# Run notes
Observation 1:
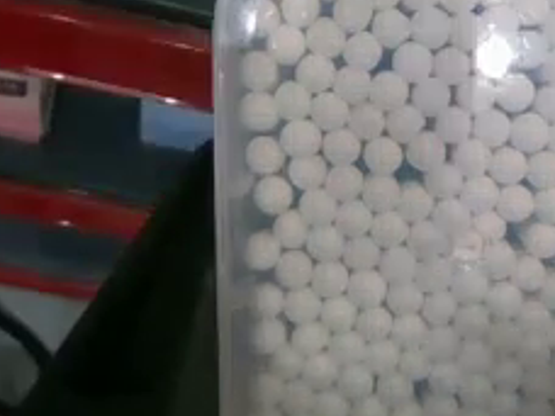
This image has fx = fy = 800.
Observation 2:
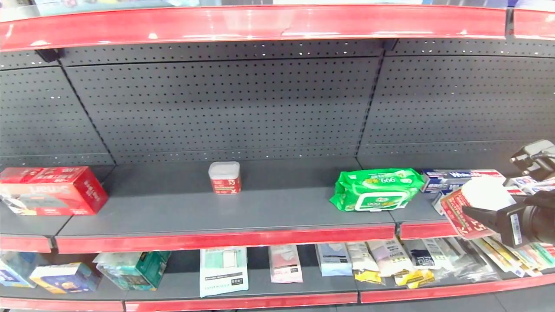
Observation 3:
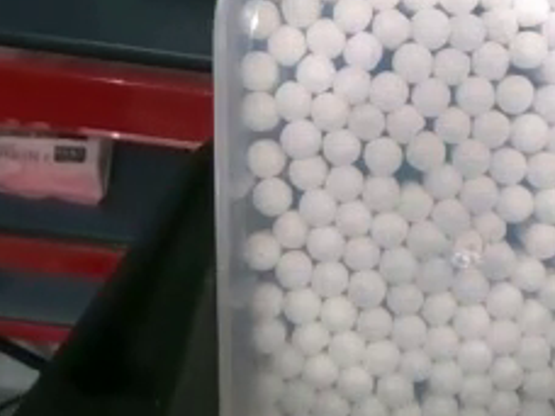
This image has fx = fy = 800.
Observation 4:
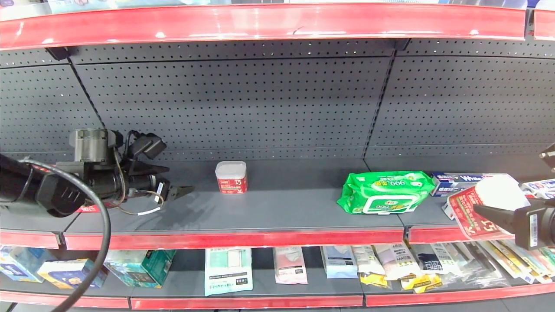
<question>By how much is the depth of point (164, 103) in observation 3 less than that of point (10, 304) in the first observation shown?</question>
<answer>92.1 cm</answer>
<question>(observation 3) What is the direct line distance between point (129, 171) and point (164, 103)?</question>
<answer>About 42.5 cm</answer>
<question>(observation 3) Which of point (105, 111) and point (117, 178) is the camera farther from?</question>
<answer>Point (117, 178)</answer>
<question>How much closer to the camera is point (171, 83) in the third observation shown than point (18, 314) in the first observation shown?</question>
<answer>92.5 cm</answer>
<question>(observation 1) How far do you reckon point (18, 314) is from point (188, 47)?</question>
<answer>About 103.9 cm</answer>
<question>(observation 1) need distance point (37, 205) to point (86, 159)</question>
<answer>About 6.5 cm</answer>
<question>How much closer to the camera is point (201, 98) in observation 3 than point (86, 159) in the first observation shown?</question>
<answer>38.4 cm</answer>
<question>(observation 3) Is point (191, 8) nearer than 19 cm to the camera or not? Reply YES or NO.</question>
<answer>NO</answer>
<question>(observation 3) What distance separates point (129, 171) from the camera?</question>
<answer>About 77.9 cm</answer>
